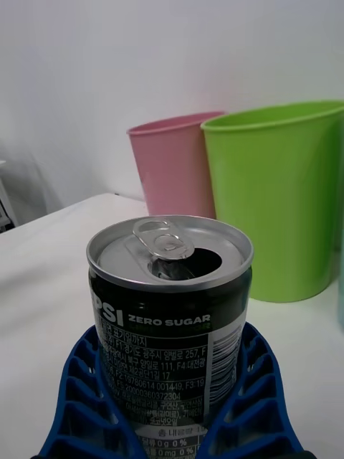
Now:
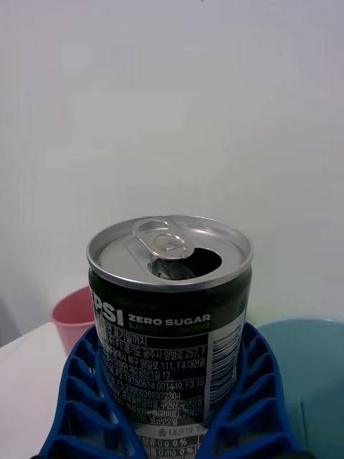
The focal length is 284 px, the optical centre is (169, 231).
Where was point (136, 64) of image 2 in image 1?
out of view
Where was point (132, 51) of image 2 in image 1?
out of view
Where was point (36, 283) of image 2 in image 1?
[89, 152]
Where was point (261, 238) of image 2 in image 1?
out of view
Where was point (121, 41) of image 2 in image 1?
out of view
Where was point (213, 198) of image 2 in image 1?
out of view
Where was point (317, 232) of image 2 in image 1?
out of view
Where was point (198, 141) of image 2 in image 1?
out of view
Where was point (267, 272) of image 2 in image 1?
out of view
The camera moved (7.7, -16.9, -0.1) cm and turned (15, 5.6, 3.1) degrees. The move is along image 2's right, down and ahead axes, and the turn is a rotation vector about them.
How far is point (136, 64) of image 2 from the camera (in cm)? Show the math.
Match in image 1: out of view, so can't triangulate
Depth ~ 41.3 cm
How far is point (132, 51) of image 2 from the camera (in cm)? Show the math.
Match in image 1: out of view, so can't triangulate
Depth ~ 41.0 cm
